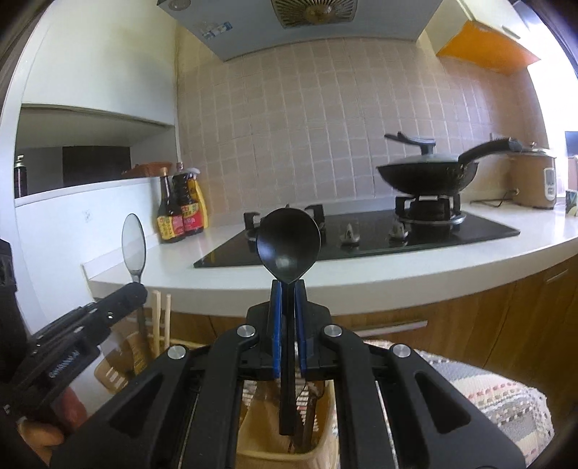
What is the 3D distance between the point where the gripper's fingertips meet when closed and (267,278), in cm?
21.4

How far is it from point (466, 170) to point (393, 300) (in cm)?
37.5

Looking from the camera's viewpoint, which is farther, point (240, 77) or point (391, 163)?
point (240, 77)

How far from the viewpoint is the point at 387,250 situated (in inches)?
14.08

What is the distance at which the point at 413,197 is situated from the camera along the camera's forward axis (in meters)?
0.557

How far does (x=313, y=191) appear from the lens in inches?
33.64

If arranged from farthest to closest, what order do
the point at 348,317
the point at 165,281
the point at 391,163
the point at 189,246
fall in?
1. the point at 189,246
2. the point at 391,163
3. the point at 165,281
4. the point at 348,317

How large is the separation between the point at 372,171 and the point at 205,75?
87.2 centimetres

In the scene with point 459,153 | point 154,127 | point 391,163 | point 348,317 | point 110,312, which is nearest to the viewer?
point 110,312

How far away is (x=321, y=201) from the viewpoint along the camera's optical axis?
2.817ft

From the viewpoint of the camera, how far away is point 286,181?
86.2 cm

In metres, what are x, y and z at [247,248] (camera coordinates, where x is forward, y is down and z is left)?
(0.500, 0.030, 0.091)

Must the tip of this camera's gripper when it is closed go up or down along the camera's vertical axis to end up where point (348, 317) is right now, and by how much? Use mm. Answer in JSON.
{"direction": "down", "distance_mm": 86}

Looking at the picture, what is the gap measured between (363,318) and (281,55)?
993 millimetres

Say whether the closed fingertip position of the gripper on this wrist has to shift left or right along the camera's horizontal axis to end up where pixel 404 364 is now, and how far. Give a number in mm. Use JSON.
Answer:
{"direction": "right", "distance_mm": 37}

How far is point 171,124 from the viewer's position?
0.824 m

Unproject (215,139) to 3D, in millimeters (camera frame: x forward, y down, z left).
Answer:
(862, -413, 311)

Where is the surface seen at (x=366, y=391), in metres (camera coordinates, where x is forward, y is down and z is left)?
(0.048, 0.044, -0.022)

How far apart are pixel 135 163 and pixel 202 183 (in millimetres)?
451

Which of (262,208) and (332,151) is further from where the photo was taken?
(262,208)

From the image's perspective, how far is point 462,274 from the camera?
24.9 centimetres

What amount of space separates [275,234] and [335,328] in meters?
0.071

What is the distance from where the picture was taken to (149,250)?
0.646 metres

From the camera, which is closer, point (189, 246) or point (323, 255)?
point (323, 255)

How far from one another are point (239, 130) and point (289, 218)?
845 millimetres

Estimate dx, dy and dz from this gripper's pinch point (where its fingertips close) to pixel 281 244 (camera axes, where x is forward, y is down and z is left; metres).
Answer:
(0.005, -0.031, 0.005)

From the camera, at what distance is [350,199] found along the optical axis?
0.836m
